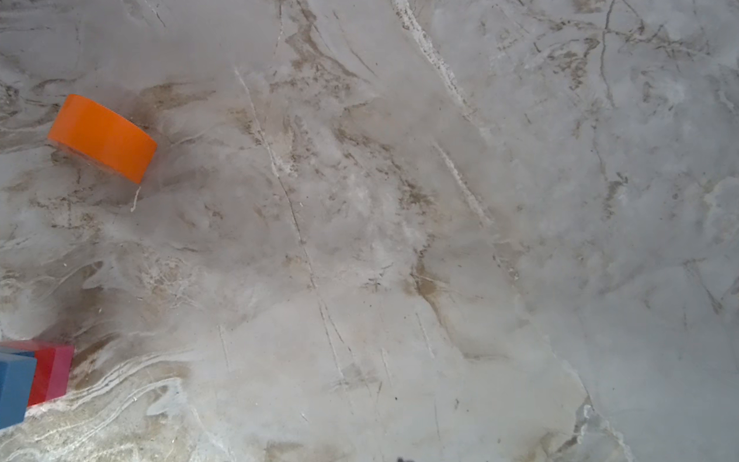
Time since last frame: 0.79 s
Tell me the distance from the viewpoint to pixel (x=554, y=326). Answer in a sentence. Pixel (x=554, y=326) sits about 29.0 centimeters away.
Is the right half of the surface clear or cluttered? Clear
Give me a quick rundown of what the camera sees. The view is of a grey, marble-look surface with brown and white veining. An orange object with a curved outer face, like a roll of tape, sits toward the upper left. Blue and red blocky items are partly cut off at the lower left edge, and the rest of the surface is mostly clear.
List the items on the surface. Orange tape-like roll, blue block, red block-like item
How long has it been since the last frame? 0.79 s
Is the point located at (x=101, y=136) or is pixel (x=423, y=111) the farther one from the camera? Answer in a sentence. It would be pixel (x=423, y=111).
